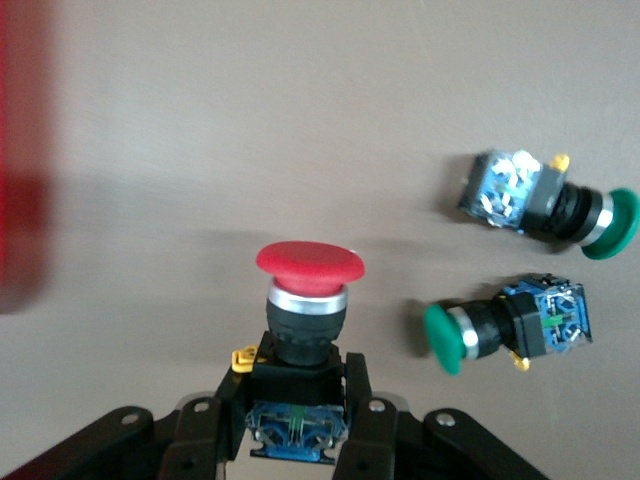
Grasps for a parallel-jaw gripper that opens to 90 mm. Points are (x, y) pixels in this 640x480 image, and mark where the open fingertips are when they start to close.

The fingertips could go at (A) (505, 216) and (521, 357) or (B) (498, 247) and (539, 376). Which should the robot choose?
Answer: B

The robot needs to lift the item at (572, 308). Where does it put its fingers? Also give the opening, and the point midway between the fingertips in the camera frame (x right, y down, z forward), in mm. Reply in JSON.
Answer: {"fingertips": [[488, 268], [505, 375]], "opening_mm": 65, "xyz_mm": [99, 45, 219]}

